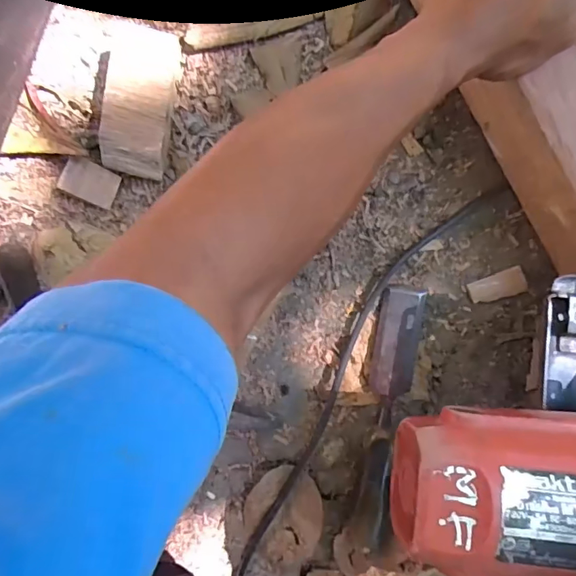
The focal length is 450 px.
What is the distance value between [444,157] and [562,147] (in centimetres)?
10.5

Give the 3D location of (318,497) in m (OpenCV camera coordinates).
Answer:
(0.029, 0.198, 0.427)

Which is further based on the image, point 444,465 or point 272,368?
point 272,368

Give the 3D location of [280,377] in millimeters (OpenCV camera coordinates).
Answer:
(-7, 84, 427)

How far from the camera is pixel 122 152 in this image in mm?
373

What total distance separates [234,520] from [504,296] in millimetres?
330

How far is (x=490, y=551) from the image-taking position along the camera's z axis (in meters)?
0.227

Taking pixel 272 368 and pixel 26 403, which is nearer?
pixel 26 403

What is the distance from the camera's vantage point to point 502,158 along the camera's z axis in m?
0.391

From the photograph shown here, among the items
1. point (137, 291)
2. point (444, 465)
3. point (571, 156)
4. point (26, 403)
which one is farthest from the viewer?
point (571, 156)

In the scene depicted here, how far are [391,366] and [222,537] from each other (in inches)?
9.33

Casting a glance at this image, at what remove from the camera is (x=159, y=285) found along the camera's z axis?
150 mm

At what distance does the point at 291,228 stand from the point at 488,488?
16.6cm

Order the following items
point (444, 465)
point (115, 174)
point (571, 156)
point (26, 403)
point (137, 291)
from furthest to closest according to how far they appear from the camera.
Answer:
point (115, 174), point (571, 156), point (444, 465), point (137, 291), point (26, 403)

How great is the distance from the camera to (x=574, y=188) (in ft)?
1.049

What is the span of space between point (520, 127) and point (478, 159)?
0.067 meters

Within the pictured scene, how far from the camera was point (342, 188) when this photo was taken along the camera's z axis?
21.0 centimetres

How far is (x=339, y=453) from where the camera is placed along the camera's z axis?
1.400ft

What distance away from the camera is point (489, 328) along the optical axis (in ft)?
1.380

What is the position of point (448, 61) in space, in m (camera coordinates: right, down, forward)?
(0.092, -0.130, 0.260)

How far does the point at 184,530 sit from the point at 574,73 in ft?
1.638

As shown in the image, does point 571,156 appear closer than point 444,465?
No

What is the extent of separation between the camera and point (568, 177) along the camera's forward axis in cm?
31.9
